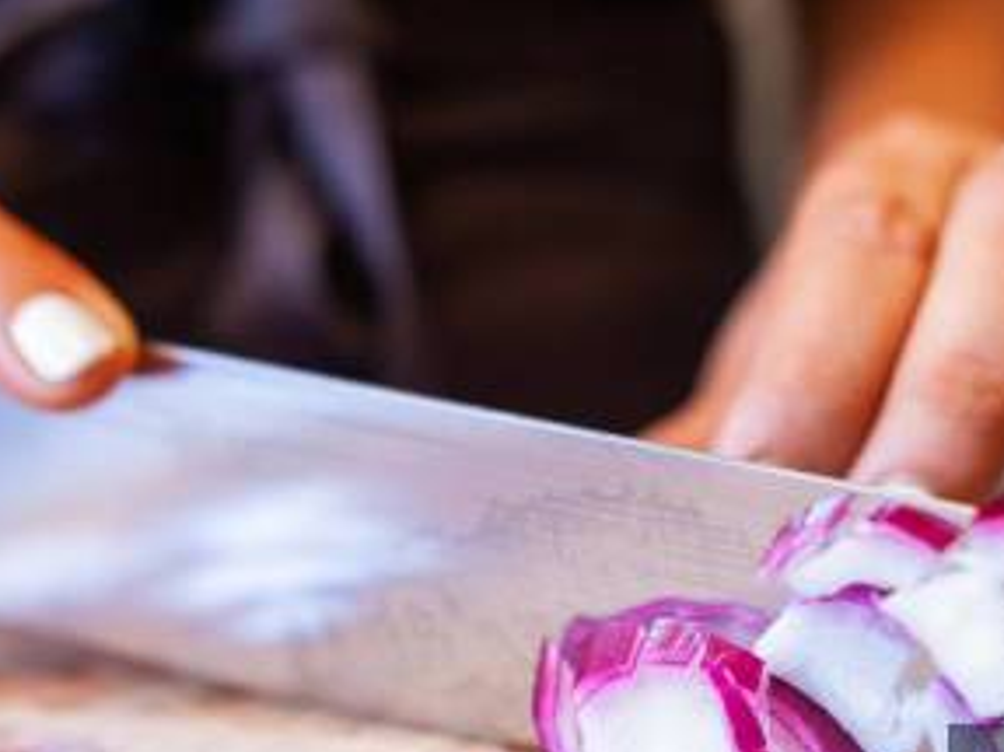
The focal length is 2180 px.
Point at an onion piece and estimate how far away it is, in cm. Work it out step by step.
Position in the image: (655, 704)
Edges: (536, 680), (764, 729)
Apparent span = √((764 - 536)² + (729 - 680)²) = 233 px
Physical span ≈ 2.9 cm
Distance from the camera = focal length · physical span / apparent span = 2180 · 2.9 / 233 = 27.1 cm
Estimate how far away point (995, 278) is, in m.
0.30
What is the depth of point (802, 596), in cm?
26.8
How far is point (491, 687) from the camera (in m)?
0.30
